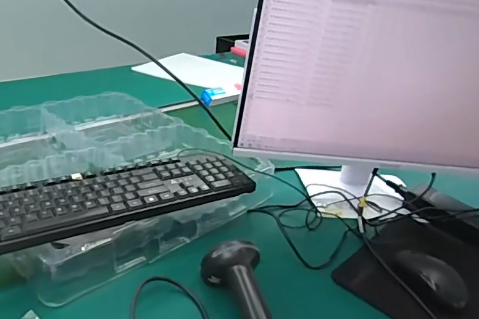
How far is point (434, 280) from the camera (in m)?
0.587
